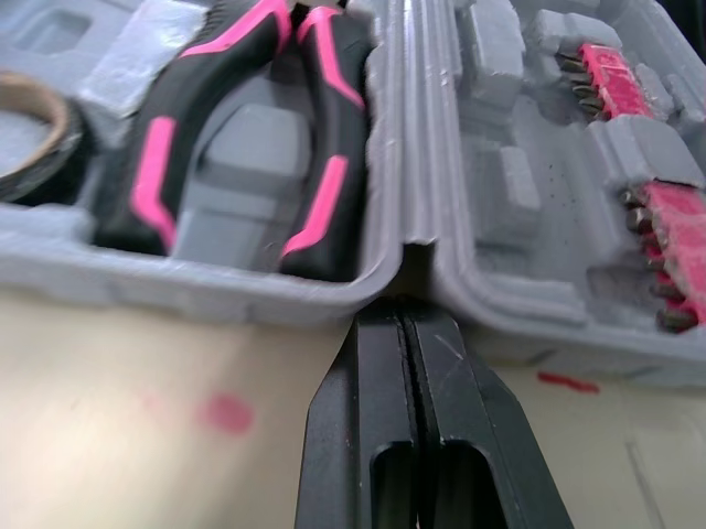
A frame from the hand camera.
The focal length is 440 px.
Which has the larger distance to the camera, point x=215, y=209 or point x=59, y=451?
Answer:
point x=215, y=209
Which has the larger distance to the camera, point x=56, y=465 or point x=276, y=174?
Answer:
point x=276, y=174
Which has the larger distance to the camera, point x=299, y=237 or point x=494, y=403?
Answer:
point x=299, y=237
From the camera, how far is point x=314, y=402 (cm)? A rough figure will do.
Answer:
6
